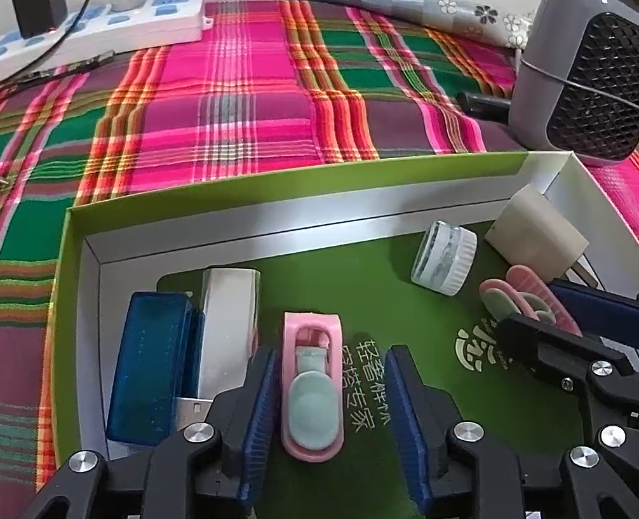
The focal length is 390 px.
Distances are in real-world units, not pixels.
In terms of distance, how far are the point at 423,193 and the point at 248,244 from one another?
80mm

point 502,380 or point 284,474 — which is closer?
point 284,474

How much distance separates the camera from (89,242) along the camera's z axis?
134 mm

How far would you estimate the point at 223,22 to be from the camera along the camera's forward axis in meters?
0.299

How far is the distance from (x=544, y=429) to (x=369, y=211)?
0.119 m

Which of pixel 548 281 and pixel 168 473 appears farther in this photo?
pixel 548 281

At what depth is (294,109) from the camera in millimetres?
213

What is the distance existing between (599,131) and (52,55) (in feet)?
1.356

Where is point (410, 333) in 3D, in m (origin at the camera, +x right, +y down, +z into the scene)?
(0.034, 0.028, 0.145)

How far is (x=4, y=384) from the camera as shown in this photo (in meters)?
0.112

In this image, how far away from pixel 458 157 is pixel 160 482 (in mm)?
157

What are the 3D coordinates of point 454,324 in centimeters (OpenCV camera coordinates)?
(5.4, 2.6, 14.9)

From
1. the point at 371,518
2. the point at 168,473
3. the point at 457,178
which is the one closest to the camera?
the point at 168,473

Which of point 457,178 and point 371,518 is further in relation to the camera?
point 457,178

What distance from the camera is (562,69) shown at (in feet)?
0.561

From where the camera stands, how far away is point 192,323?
0.416ft

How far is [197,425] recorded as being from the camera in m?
0.080

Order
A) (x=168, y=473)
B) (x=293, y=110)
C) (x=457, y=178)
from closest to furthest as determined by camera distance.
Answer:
(x=168, y=473), (x=457, y=178), (x=293, y=110)

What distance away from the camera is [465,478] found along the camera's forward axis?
68 mm

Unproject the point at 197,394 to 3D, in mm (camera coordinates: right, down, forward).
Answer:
(-39, 43, 114)

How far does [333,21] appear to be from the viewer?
1.053ft

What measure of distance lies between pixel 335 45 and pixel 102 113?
189 millimetres

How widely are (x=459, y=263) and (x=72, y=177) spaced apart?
190 millimetres
